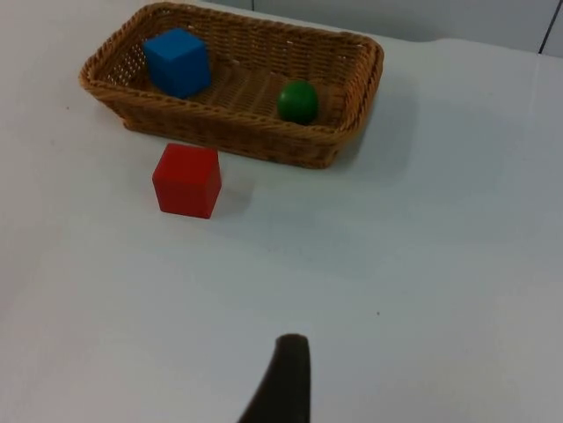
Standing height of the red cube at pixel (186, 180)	5.0 centimeters
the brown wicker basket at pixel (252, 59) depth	65.2 centimeters
